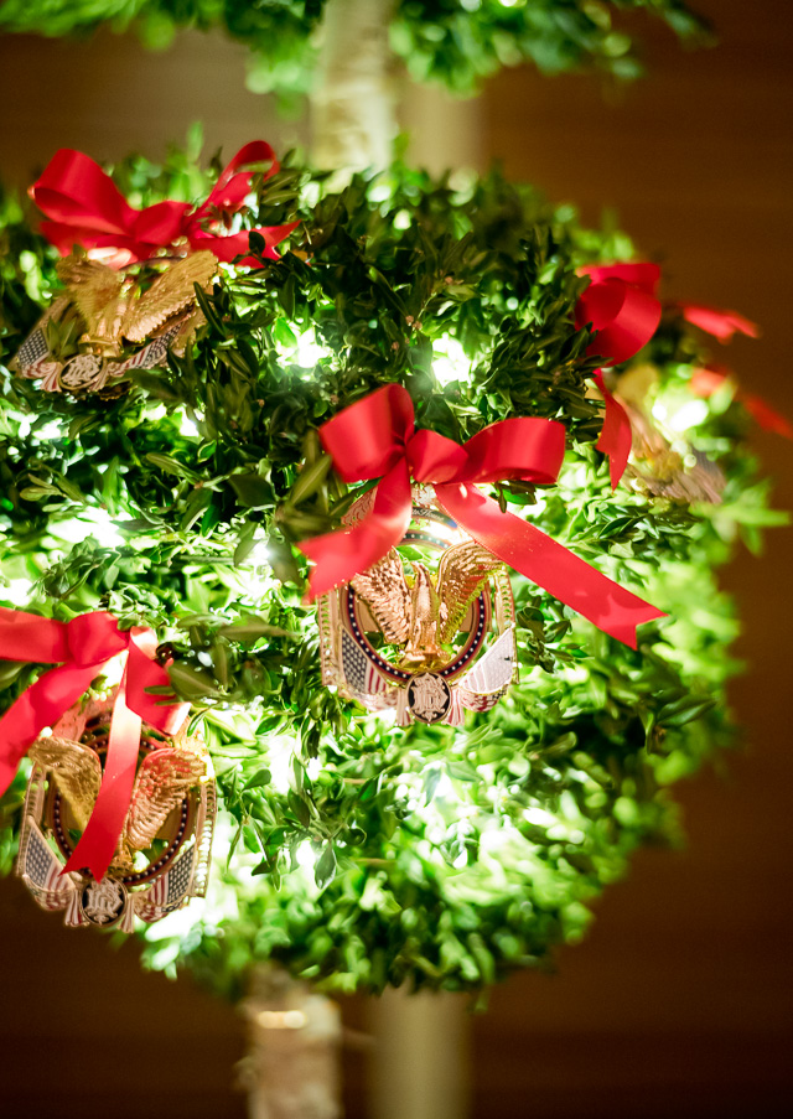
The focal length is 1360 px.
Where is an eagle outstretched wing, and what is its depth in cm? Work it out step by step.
Location: (462, 583)
Edge pixels: (440, 640), (476, 543)
Span in the image = √((476 - 440)² + (640 - 543)²) = 103 px
True span ≈ 3.4 cm
Depth = focal length · true span / span in the image = 1360 · 3.4 / 103 = 44.9 cm
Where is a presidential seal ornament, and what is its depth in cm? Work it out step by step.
Location: (145, 834)
Edge pixels: (100, 698), (130, 931)
Span in the image = √((130 - 100)² + (931 - 698)²) = 235 px
True span ≈ 7.8 cm
Depth = focal length · true span / span in the image = 1360 · 7.8 / 235 = 45.1 cm
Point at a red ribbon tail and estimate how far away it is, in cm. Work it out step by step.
Location: (549, 564)
Edge pixels: (438, 487), (641, 623)
Span in the image = √((641 - 438)² + (623 - 487)²) = 244 px
True span ≈ 8.1 cm
Depth = focal length · true span / span in the image = 1360 · 8.1 / 244 = 45.1 cm
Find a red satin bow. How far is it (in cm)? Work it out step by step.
Location: (457, 493)
Edge pixels: (321, 439), (663, 615)
Span in the image = √((663 - 321)² + (615 - 439)²) = 385 px
True span ≈ 12.4 cm
Depth = focal length · true span / span in the image = 1360 · 12.4 / 385 = 43.8 cm
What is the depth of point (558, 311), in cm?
47.0
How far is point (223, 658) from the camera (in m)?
0.43
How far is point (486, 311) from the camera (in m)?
0.49
